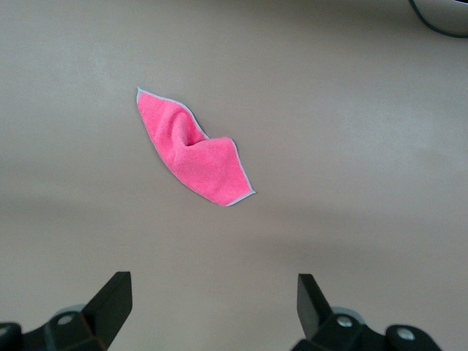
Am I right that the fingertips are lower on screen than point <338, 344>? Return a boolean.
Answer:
false
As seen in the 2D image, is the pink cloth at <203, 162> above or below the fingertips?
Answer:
above
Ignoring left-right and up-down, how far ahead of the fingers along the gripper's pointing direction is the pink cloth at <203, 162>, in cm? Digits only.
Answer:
38.8
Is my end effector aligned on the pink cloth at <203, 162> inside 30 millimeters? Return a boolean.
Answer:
false
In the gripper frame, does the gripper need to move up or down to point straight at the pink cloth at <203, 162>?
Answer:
up
